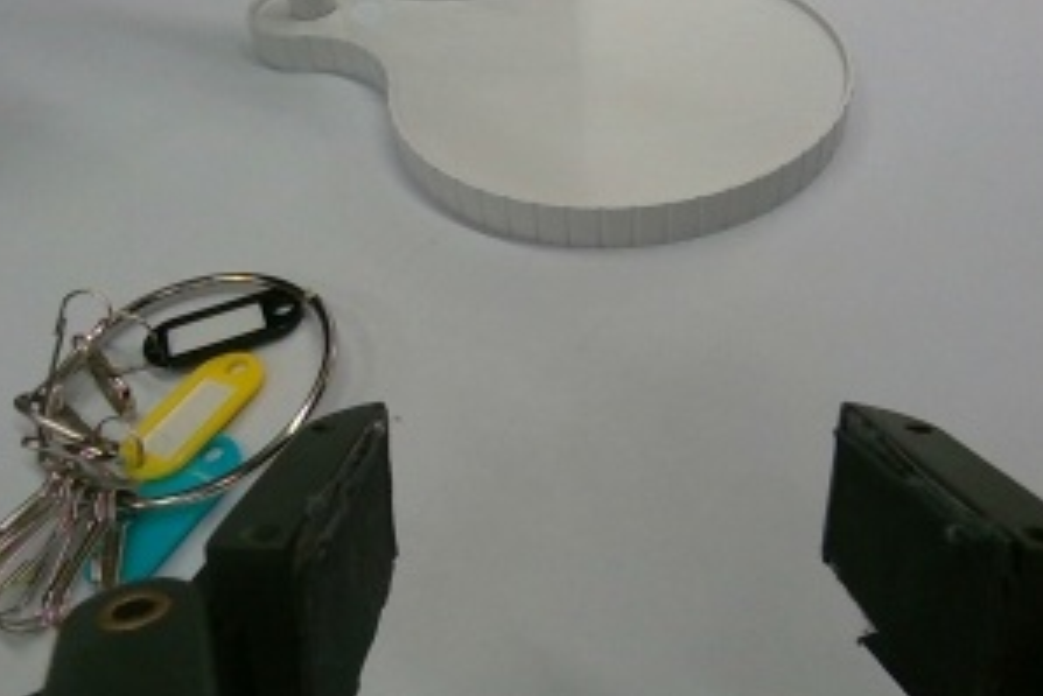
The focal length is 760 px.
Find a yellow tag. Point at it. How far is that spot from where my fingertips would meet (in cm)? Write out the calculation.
Where the fingertips would meet: pixel (604, 456), depth ≈ 11.2 cm
Yellow tag: pixel (215, 393), depth ≈ 21.4 cm
Forward = object depth - fingertip depth = 21.4 - 11.2 = 10.2 cm
Right of the fingertips ≈ -10.2 cm
Down from the fingertips ≈ -1.2 cm
Distance = sqrt(forward^2 + right^2 + down^2) = sqrt(10.2^2 + (-10.2)^2 + (-1.2)^2) = 14.5 cm
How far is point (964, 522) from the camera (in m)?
0.073
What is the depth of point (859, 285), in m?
0.225
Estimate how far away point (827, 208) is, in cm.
24.6
